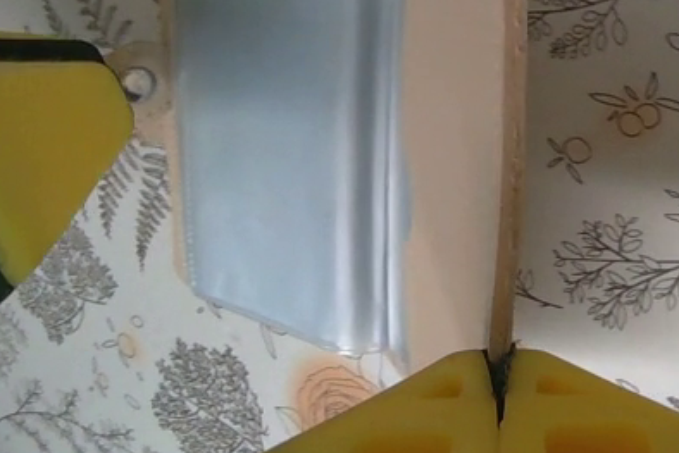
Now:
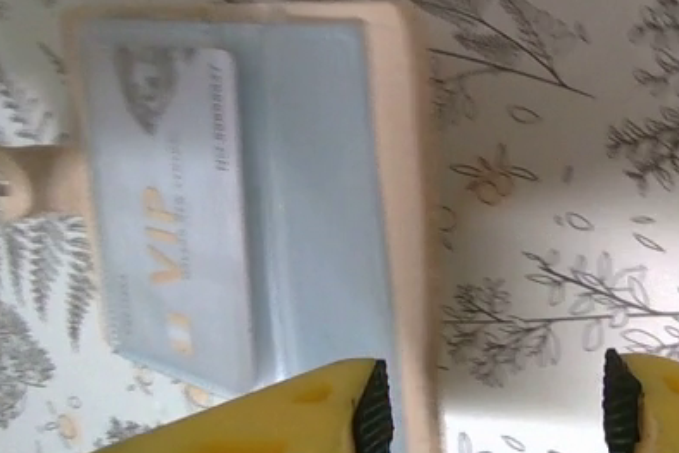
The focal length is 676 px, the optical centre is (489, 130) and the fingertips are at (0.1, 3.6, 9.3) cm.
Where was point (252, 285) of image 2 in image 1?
[357, 221]
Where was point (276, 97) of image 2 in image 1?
[399, 18]
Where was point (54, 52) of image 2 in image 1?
out of view
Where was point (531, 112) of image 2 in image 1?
out of view
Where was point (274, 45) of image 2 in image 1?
out of view
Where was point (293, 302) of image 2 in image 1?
[401, 239]
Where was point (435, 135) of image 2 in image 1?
[574, 62]
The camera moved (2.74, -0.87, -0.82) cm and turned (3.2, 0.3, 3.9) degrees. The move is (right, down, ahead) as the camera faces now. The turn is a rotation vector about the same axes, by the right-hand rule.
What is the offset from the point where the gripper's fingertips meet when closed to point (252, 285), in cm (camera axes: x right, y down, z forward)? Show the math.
In image 1: (357, 221)
Lens distortion: small
Without the rotation = (357, 221) rotated by (-3.2, -0.3, -3.9) degrees = (360, 269)
Disparity in x = 360 - 252 = 108 px
Pixels from centre = 360 - 489 = -129 px
Depth = (focal length · move right - pixels from centre · move ahead) / disparity = (676 · 2.74 - (-129) · (-0.82)) / 108 = (1852.24 - 105.78) / 108 = 1746.46 / 108 = 16.2 cm
Right of the camera = (x - centre x) · depth / focal length = (252 - 489) · 16.2 / 676 = -5.7 cm
Down from the camera = (y - centre y) · depth / focal length = (285 - 130) · 16.2 / 676 = 3.7 cm
Offset = (right, down, depth) - fingertips = (-5.7, 3.7, 16.2) - (0.1, 3.6, 9.3) = (-5.8, 0.1, 6.9) cm
Between the fingers? no
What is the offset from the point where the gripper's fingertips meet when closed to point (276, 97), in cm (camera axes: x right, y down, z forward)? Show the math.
In image 1: (399, 18)
Lens distortion: small
Without the rotation = (399, 18) rotated by (-3.2, -0.3, -3.9) degrees = (390, 63)
Disparity in x = 390 - 276 = 114 px
Pixels from centre = 390 - 489 = -99 px
Depth = (focal length · move right - pixels from centre · move ahead) / disparity = (676 · 2.74 - (-99) · (-0.82)) / 114 = (1852.24 - 81.18) / 114 = 1771.06 / 114 = 15.5 cm
Right of the camera = (x - centre x) · depth / focal length = (276 - 489) · 15.5 / 676 = -4.9 cm
Down from the camera = (y - centre y) · depth / focal length = (97 - 130) · 15.5 / 676 = -0.8 cm
Offset = (right, down, depth) - fingertips = (-4.9, -0.8, 15.5) - (0.1, 3.6, 9.3) = (-5.0, -4.4, 6.2) cm
Between the fingers? no
